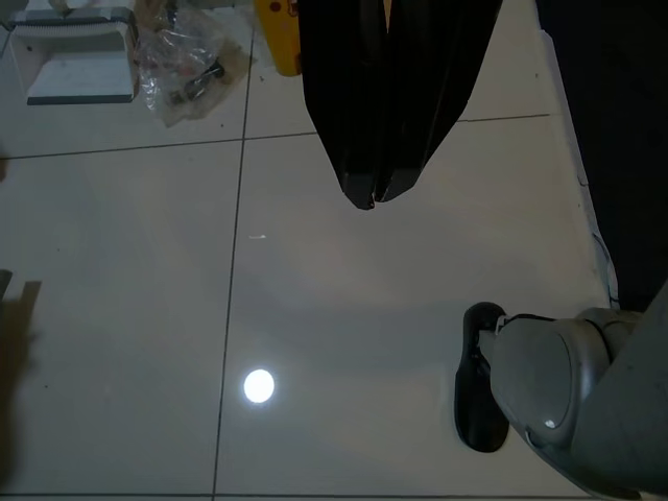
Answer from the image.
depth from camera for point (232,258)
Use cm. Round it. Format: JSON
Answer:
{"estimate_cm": 66}
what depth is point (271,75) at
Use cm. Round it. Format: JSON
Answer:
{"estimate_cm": 76}
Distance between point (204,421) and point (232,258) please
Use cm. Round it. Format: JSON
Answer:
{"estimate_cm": 24}
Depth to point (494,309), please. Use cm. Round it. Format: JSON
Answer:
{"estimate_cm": 57}
